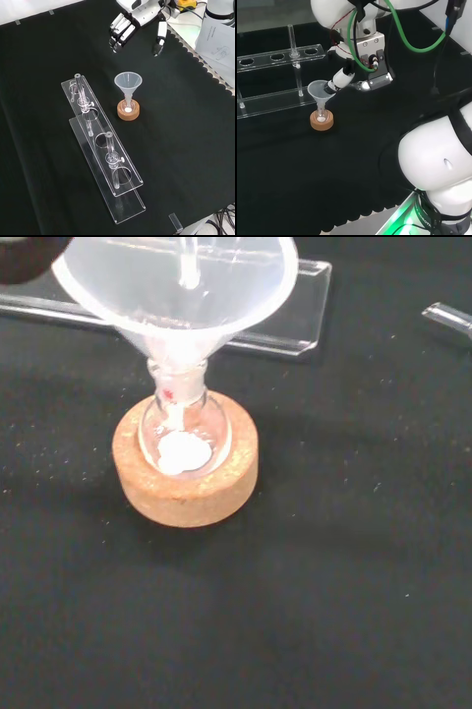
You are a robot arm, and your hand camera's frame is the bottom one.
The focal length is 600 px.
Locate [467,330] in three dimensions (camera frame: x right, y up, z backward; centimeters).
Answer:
(16.3, 10.1, -42.0)

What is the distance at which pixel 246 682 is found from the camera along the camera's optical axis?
0.28m

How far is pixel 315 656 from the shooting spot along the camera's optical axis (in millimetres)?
291

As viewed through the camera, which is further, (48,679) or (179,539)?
(179,539)

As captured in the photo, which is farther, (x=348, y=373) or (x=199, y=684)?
(x=348, y=373)

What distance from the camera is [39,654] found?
0.956 ft

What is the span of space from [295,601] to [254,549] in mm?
37

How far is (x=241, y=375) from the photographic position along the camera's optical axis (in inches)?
15.83

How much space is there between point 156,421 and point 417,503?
15.6 cm

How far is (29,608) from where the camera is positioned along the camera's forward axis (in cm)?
30.5

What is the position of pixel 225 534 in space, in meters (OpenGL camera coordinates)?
(-0.006, -0.034, -0.330)

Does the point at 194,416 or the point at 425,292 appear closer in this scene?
the point at 194,416

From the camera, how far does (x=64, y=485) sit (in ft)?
1.14

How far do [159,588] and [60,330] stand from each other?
0.692 feet

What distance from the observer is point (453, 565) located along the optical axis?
320 millimetres

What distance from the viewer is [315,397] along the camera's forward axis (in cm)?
39.1

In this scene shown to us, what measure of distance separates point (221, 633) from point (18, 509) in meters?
0.13

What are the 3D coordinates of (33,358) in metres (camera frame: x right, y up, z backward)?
(-0.134, 0.076, -0.408)

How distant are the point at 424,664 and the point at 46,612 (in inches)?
7.34

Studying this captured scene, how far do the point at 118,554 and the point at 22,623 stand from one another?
56mm

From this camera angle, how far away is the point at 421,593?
31.0 centimetres

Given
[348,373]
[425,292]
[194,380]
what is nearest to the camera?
[194,380]

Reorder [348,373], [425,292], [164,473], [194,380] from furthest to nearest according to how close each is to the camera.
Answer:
[425,292]
[348,373]
[164,473]
[194,380]
